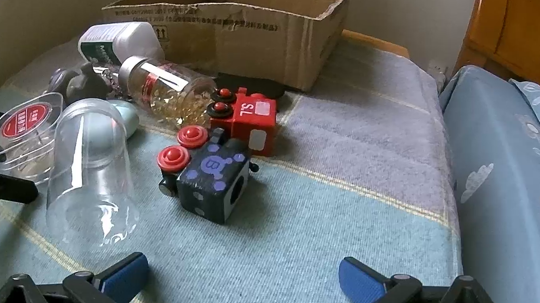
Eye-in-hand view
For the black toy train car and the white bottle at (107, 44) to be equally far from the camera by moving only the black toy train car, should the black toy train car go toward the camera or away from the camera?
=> Away from the camera
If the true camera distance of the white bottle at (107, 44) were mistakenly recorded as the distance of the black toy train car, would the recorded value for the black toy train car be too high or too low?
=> Too high
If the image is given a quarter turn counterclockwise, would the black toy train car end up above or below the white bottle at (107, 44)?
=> Above
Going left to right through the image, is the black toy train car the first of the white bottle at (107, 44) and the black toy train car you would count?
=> No
